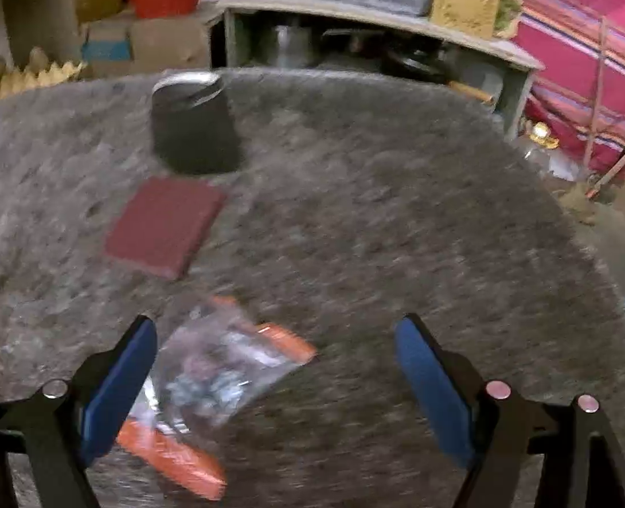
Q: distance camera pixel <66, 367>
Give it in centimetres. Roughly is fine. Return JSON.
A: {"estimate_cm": 16}
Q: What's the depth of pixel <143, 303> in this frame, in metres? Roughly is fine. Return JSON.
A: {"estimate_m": 0.19}
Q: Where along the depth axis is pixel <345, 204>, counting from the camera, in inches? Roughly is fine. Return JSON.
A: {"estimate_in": 11}
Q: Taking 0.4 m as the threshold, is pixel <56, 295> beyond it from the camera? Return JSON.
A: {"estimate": false}
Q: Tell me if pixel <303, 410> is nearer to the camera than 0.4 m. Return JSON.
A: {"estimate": true}
